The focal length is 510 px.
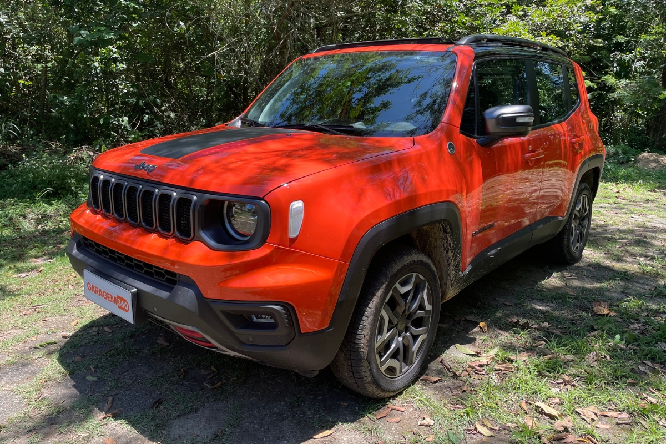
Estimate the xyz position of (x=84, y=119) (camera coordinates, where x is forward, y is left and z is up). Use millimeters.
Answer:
(7941, 3900, 1613)

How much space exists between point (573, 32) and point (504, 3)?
1769 millimetres

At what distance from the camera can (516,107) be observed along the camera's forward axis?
2.84m

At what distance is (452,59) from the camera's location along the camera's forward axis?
123 inches

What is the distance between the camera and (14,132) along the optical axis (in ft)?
26.1

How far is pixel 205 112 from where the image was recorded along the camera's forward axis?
9438 mm

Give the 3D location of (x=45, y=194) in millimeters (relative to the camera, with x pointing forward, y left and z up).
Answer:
(6484, 3675, 351)

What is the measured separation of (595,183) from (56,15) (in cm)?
758

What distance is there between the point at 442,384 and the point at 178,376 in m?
1.52

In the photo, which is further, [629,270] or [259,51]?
[259,51]

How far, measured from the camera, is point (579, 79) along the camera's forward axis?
4645 mm

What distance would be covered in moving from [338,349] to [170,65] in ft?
25.7

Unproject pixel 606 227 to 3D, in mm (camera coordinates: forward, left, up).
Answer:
(6176, -3331, -71)

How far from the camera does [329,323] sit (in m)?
2.22

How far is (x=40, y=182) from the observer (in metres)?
6.56

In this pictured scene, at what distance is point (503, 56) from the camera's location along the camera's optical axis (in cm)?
351

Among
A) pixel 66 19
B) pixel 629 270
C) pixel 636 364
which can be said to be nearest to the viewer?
pixel 636 364

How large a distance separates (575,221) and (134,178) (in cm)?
392

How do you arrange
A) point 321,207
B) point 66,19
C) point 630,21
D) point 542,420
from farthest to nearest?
point 630,21
point 66,19
point 542,420
point 321,207

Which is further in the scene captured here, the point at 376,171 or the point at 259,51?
the point at 259,51

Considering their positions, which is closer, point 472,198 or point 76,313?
point 472,198

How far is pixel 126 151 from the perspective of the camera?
286 centimetres

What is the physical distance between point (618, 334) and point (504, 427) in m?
1.42
